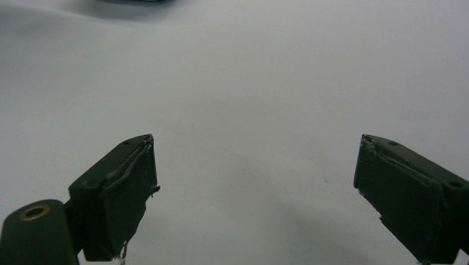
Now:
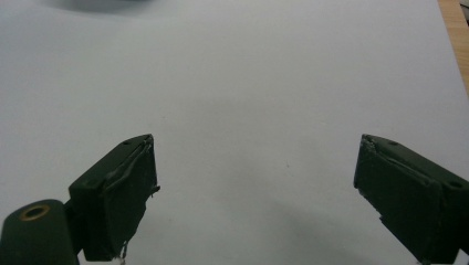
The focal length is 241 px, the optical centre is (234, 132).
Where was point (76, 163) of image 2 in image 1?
hidden
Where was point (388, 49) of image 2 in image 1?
[428, 55]
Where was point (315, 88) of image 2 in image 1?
[351, 97]
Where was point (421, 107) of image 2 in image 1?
out of view
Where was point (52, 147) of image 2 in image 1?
[82, 154]
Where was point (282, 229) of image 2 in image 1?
[323, 250]
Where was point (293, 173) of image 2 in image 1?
[332, 189]
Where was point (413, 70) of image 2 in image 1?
[457, 78]
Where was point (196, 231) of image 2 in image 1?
[232, 249]
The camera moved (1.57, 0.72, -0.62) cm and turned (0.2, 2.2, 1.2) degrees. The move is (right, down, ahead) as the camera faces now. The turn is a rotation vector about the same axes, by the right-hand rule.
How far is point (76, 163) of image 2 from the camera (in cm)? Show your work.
In image 1: hidden, so can't triangulate
Estimated depth ≈ 15.1 cm
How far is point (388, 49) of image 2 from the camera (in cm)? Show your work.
In image 1: (428, 55)
Lens distortion: small
Corrected for the turn = (428, 55) rotated by (-0.2, -2.2, -1.2) degrees = (411, 54)
Parallax in x = 411 - 388 = 23 px
Pixels from centre = 411 - 234 = 177 px
Depth = (focal length × move right - pixels from centre × move ahead) / parallax = (241 × 1.57 - 177 × (-0.62)) / 23 = (378.37 - (-109.74)) / 23 = 488.11 / 23 = 21.2 cm
